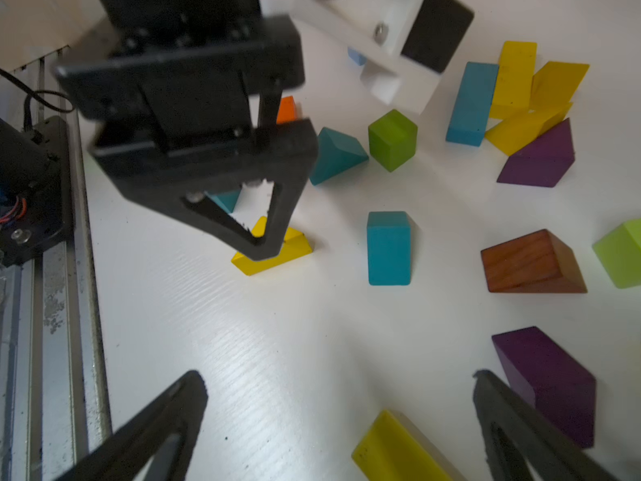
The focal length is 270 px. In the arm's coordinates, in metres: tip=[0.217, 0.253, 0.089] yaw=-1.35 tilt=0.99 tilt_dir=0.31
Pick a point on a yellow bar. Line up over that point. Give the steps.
Yellow bar: at (394, 449)
Spot straight below the gripper: (355, 394)
Gap right in the image ≈ 0.021 m
Gap up in the image ≈ -0.024 m
Image right, in the arm's axes = (cos(yaw), sin(yaw)) = (cos(-1.35), sin(-1.35)) = (0.219, -0.976)
Image up, in the arm's axes = (-sin(yaw), cos(yaw)) = (0.976, 0.219)
Move = gap right × image right + gap up × image up = 0.021 × (0.219, -0.976) + (-0.024) × (0.976, 0.219) = (-0.019, -0.026) m
Goal = tip + move = (0.217, 0.253) + (-0.019, -0.026) = (0.198, 0.227) m
Length of the move = √((-0.019)² + (-0.026)²) = 0.032 m
Lined up already (within 0.02 m)? 0.032 ≥ 0.02, so no
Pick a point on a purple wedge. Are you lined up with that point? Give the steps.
Purple wedge: at (545, 386)
Spot straight below the gripper: (355, 394)
Gap right in the image ≈ 0.095 m
Gap up in the image ≈ 0.002 m
Image right, in the arm's axes = (cos(yaw), sin(yaw)) = (cos(-1.35), sin(-1.35)) = (0.219, -0.976)
Image up, in the arm's axes = (-sin(yaw), cos(yaw)) = (0.976, 0.219)
Move = gap right × image right + gap up × image up = 0.095 × (0.219, -0.976) + 0.002 × (0.976, 0.219) = (0.023, -0.092) m
Goal = tip + move = (0.217, 0.253) + (0.023, -0.092) = (0.240, 0.161) m
Length of the move = √(0.023² + (-0.092)²) = 0.095 m
Lined up (within 0.02 m)? 0.095 ≥ 0.02, so no
